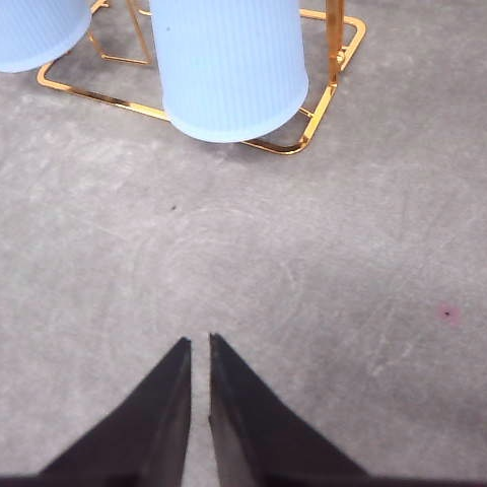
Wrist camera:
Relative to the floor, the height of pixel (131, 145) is 0.0 centimeters.
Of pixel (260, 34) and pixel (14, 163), pixel (14, 163) is lower.
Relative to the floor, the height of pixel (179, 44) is 9.3 centimeters.
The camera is 22.8 centimeters above the floor.
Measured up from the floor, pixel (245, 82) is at 7.3 centimeters.
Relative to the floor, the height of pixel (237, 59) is 8.5 centimeters.
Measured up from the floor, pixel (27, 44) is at 5.8 centimeters.
